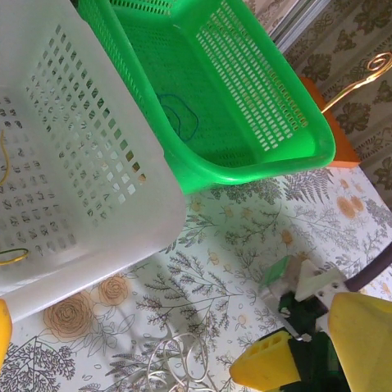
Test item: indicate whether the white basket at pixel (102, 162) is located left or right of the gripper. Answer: Left.
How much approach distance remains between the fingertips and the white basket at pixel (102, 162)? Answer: About 17.5 centimeters.
